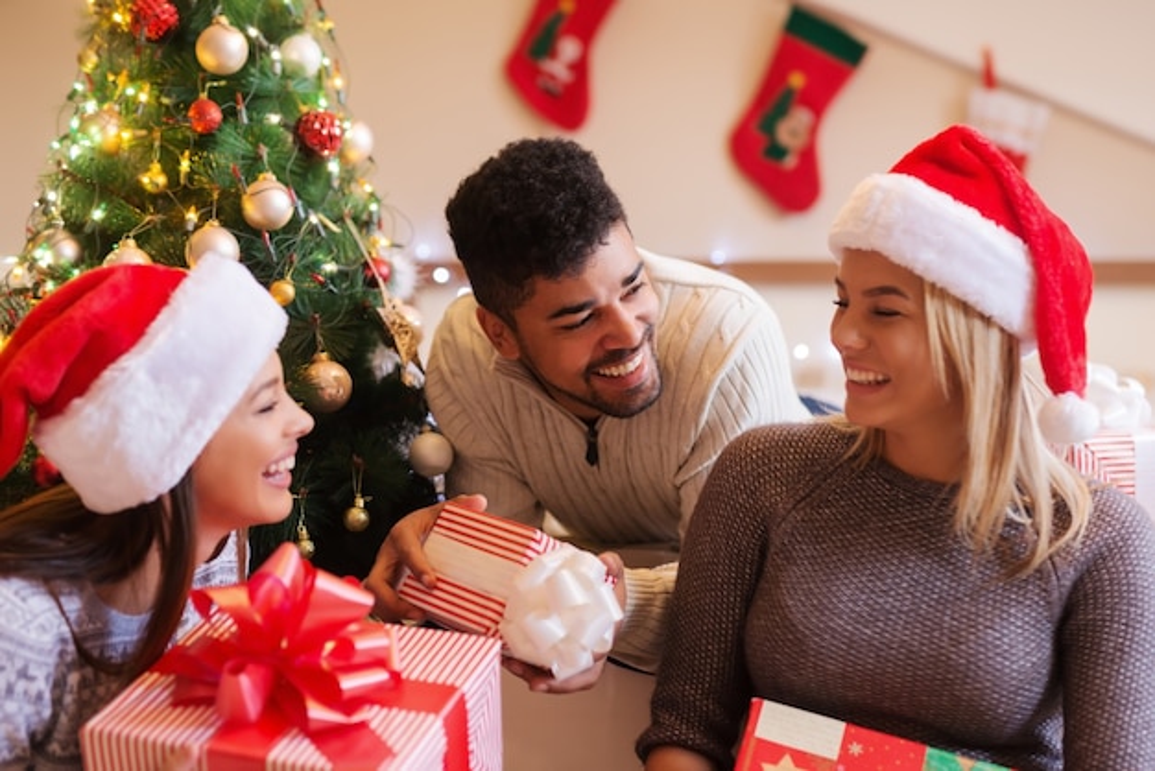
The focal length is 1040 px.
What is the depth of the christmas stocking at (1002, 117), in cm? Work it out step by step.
Edge pixels: (985, 46), (1026, 171)
Physical size ≈ 31.2 cm
Size in pixels = √((1026 - 985)² + (171 - 46)²) = 132 px
Distance = focal length · physical size / size in pixels = 1040 · 31.2 / 132 = 245.8 cm
